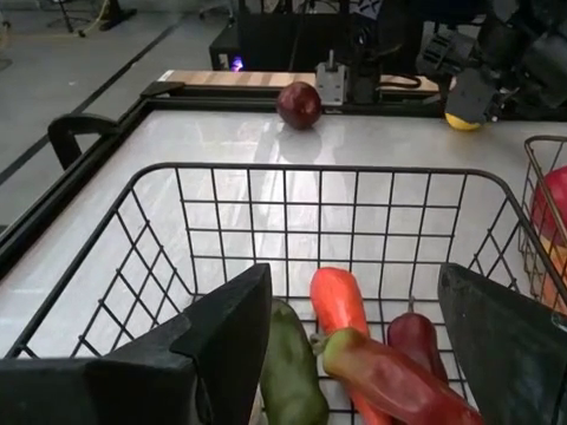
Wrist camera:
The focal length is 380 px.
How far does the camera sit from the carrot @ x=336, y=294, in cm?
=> roughly 30.9 centimeters
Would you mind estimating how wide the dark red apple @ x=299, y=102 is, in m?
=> roughly 0.068 meters
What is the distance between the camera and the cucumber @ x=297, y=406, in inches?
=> roughly 9.7 inches
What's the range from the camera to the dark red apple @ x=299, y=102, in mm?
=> roughly 561 millimeters
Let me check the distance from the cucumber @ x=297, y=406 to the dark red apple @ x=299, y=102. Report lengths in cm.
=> roughly 42.9 centimeters
